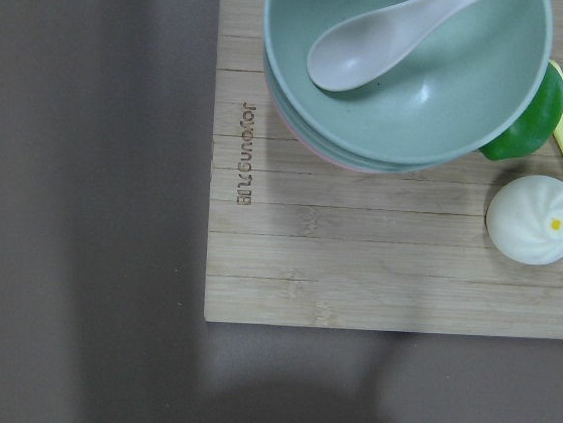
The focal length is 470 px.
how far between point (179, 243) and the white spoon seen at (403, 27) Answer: around 20.4cm
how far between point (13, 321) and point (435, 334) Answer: around 30.7cm
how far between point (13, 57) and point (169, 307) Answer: around 21.0cm
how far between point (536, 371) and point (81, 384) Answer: around 33.3cm
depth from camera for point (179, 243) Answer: around 33.6cm
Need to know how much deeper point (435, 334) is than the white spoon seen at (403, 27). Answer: around 9.7cm
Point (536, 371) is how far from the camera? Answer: around 34.5cm
